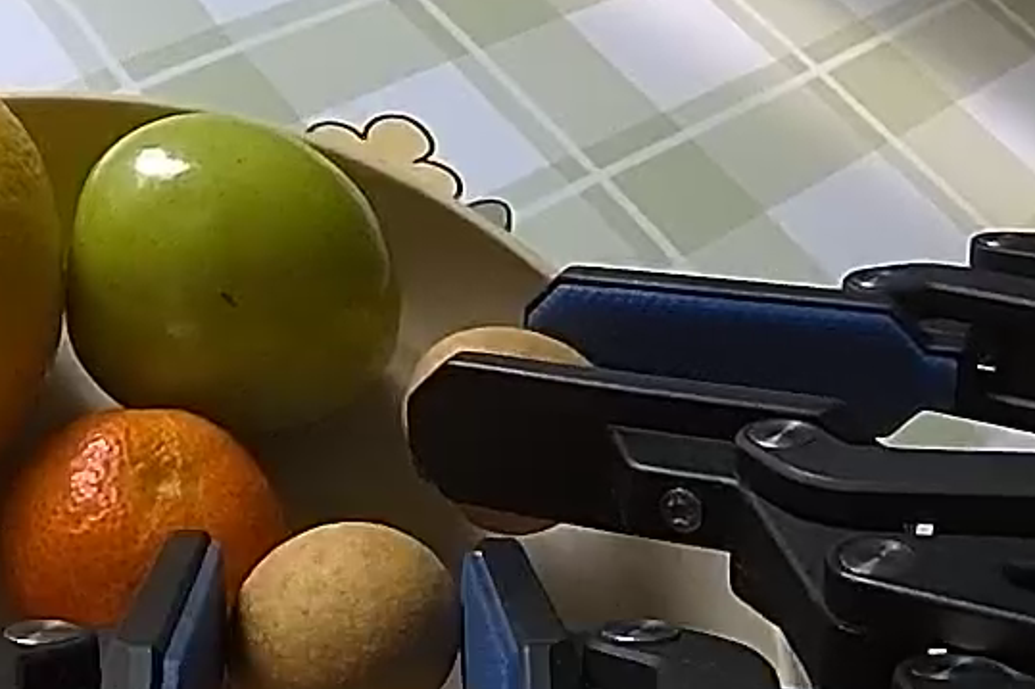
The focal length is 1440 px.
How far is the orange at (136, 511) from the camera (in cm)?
18.3
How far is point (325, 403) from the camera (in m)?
0.199
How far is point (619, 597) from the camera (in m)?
0.200
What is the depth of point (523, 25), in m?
0.294
